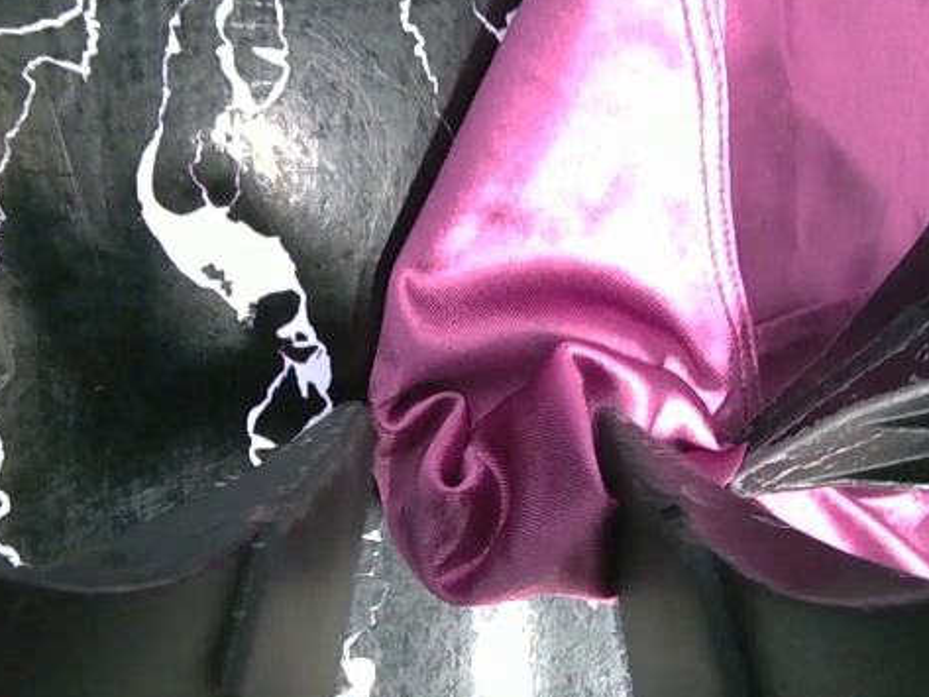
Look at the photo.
tool tip to the cloth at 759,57 (m) = 0.108
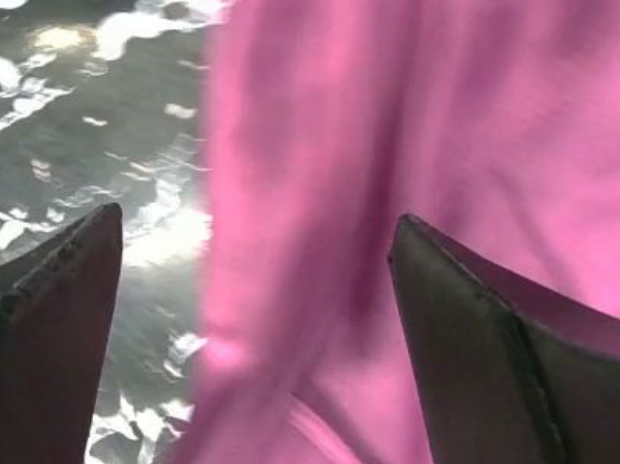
tool tip to the cloth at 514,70 (m) = 0.089
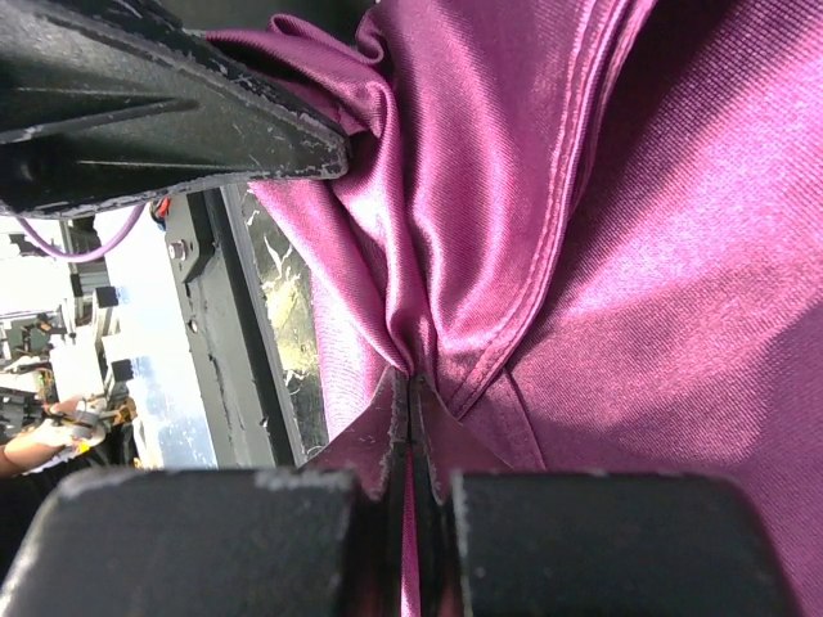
tool tip to the cloth at 570,228 (m) = 0.068
